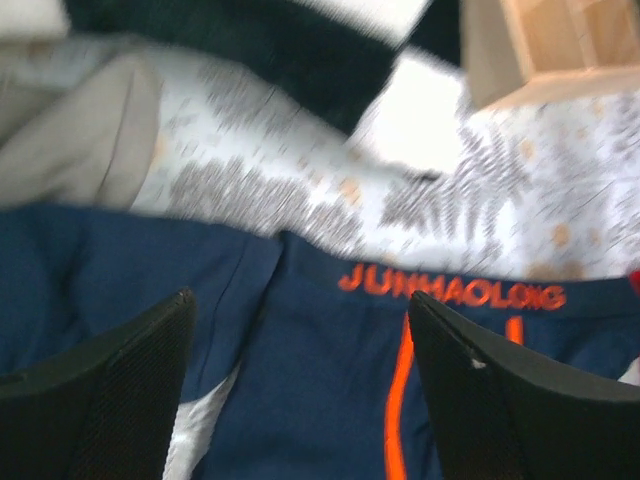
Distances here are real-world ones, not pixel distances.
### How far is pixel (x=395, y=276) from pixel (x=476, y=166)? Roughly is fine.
They're about 13 cm apart.

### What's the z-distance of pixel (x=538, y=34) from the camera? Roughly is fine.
About 37 cm.

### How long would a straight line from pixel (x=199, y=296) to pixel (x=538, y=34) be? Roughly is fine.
About 35 cm apart.

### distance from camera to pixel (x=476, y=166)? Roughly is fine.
Estimated at 35 cm.

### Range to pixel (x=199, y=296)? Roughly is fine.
Maybe 23 cm.

